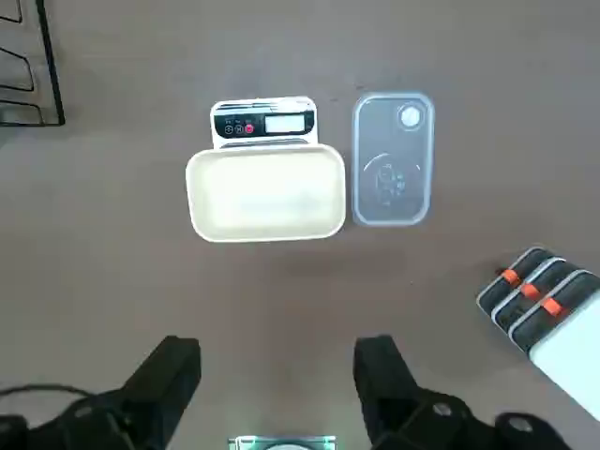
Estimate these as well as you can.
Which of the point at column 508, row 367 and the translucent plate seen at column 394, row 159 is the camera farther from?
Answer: the point at column 508, row 367
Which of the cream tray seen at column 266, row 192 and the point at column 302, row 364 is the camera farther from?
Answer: the point at column 302, row 364
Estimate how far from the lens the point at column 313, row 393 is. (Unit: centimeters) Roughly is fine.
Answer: 64 cm
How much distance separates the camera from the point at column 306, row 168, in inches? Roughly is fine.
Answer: 19 in
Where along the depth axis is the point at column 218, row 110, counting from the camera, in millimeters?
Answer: 503 mm
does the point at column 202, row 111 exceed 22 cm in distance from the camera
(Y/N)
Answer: Y
